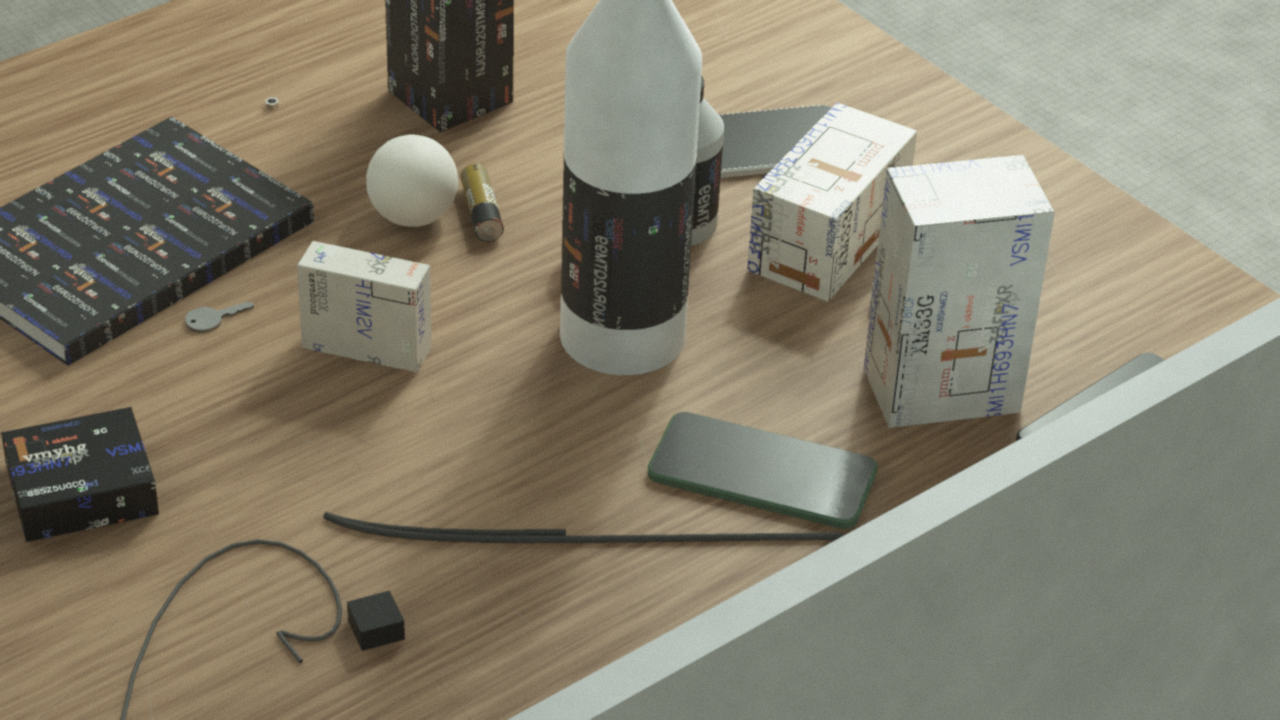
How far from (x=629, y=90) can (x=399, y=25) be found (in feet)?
1.309

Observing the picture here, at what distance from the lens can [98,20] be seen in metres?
3.774

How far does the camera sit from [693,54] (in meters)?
1.691

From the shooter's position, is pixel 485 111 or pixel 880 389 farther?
pixel 485 111

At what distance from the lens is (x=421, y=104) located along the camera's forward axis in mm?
2038

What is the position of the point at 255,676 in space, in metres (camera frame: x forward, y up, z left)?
(1.592, -0.191, 0.232)

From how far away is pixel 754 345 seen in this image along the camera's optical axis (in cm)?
184.9

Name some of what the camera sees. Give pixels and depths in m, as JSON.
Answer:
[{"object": "ball", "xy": [412, 180], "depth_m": 1.894}]

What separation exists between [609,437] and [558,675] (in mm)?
220

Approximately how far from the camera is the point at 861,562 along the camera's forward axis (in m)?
1.174

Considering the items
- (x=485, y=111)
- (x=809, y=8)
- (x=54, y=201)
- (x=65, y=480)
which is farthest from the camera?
(x=809, y=8)

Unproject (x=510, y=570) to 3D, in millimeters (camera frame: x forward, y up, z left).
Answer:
(1669, -133, 82)

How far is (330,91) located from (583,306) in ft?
1.266

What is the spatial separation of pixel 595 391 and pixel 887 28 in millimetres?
2124

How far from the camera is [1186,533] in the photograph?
1362mm

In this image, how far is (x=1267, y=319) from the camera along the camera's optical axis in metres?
1.318

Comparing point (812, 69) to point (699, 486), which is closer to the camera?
point (699, 486)

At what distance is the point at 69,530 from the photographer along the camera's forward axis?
1678 millimetres
